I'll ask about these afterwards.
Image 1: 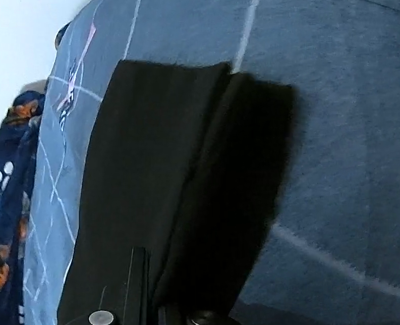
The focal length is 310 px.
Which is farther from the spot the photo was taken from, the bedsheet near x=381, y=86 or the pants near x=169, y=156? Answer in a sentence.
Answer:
Comparing the bedsheet near x=381, y=86 with the pants near x=169, y=156, the object at greater depth is the pants.
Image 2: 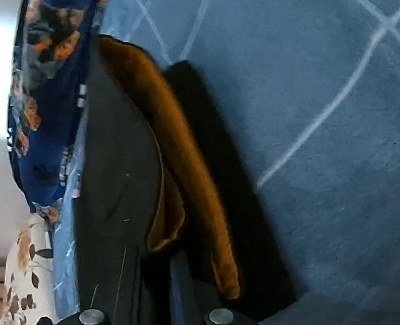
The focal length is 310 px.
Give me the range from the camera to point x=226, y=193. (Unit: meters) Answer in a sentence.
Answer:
The picture puts point x=226, y=193 at a depth of 0.161 m.
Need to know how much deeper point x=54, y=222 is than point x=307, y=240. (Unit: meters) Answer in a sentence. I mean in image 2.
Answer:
The depth of point x=54, y=222 minus the depth of point x=307, y=240 comes out to 0.680 m.
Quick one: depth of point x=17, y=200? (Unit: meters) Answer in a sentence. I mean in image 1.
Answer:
The depth of point x=17, y=200 is 0.529 m.
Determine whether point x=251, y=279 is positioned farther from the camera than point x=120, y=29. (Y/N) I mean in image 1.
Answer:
N
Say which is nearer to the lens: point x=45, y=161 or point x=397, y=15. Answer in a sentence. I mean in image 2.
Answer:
Looking at point x=45, y=161 and point x=397, y=15, what sits nearer the lens is point x=397, y=15.
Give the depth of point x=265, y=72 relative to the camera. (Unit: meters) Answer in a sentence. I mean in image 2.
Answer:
The distance between the lens and point x=265, y=72 is 0.151 m.
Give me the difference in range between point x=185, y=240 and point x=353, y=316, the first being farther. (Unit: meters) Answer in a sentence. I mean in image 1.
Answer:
The additional distance from the camera to point x=185, y=240, beyond point x=353, y=316, is 0.031 m.
